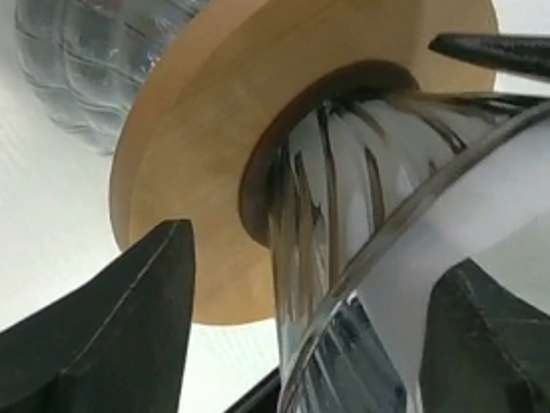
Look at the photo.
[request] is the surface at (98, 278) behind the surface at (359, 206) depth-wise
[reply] no
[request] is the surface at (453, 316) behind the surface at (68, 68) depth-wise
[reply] no
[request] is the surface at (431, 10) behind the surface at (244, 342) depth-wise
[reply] no
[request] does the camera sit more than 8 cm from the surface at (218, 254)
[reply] yes
